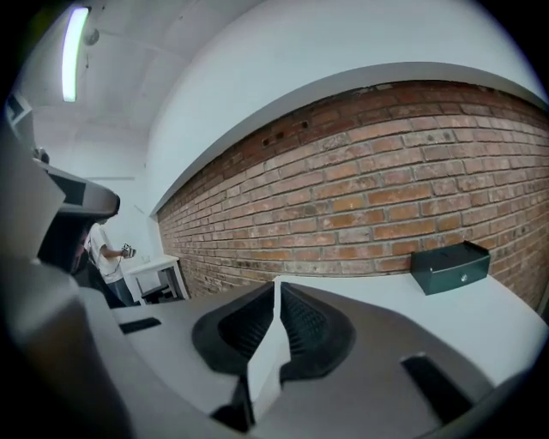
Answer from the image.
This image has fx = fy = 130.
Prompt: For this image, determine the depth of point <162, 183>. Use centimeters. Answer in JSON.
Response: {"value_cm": 103.3}

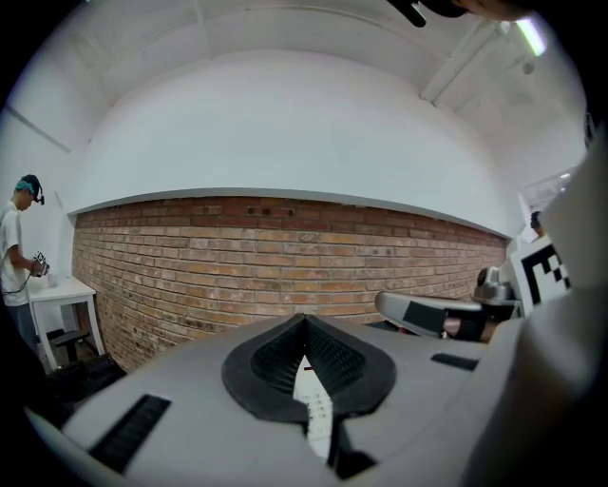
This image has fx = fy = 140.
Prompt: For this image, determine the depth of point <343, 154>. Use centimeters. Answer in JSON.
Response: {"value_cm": 59.8}

